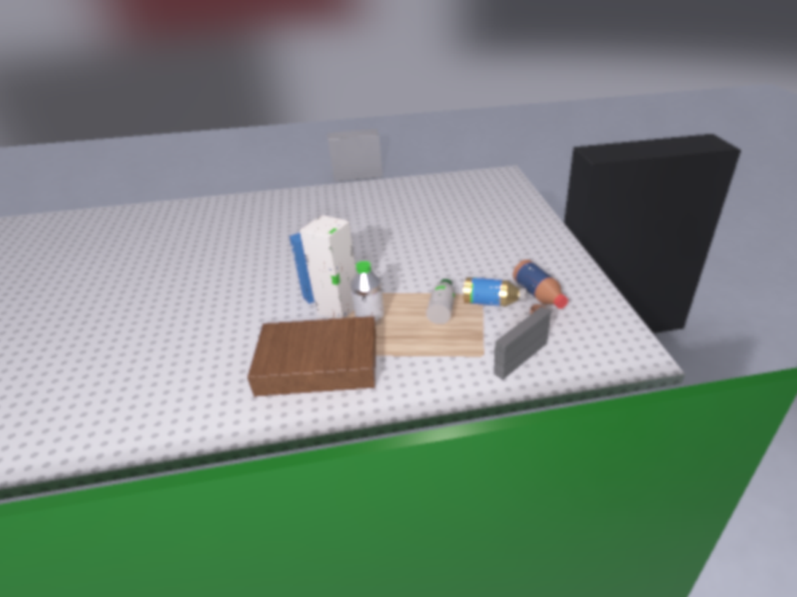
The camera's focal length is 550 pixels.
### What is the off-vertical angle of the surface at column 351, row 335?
90 deg.

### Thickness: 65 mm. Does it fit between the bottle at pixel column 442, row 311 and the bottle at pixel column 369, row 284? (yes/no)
Yes.

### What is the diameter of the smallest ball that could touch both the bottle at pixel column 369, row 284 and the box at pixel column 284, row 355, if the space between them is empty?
27 mm.

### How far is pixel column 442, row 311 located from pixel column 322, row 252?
272 mm.

